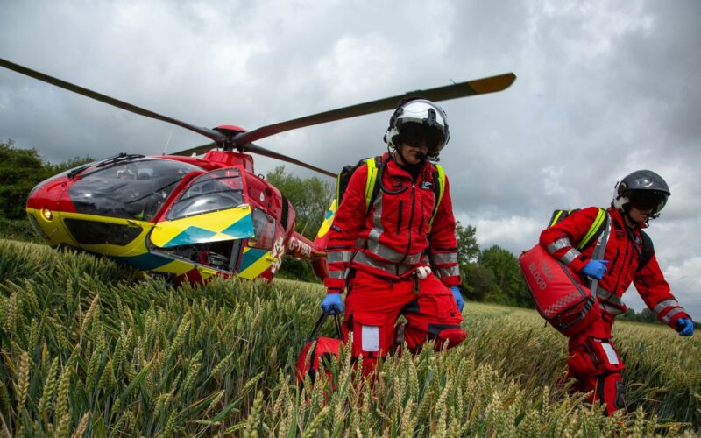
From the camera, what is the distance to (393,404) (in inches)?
54.9

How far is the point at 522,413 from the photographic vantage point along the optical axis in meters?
1.45

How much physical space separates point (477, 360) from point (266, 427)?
2.31 meters

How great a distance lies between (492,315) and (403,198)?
20.9 feet

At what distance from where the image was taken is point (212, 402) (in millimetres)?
1419

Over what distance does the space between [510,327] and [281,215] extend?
375 cm

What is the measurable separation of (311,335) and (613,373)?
243cm

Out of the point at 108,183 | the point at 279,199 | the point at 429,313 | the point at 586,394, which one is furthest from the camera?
the point at 279,199

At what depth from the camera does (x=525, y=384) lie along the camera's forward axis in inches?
117

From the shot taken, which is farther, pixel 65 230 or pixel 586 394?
pixel 65 230

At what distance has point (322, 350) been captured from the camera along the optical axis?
7.59ft

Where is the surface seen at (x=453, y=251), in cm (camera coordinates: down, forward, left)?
(27, 331, -85)

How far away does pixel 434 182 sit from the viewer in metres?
3.09

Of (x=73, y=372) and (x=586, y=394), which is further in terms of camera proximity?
(x=586, y=394)

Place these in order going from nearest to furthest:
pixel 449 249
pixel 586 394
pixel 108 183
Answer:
pixel 586 394
pixel 449 249
pixel 108 183

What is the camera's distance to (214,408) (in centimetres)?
172

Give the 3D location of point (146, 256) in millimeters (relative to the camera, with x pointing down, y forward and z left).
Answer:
(414, 4438, 2267)

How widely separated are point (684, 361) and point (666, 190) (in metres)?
2.46

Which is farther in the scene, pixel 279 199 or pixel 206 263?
pixel 279 199

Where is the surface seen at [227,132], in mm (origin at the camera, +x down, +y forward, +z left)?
(-1539, 7113, 2196)

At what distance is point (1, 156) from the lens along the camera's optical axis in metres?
32.1

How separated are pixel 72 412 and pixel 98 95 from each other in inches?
226

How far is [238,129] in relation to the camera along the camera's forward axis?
7102mm
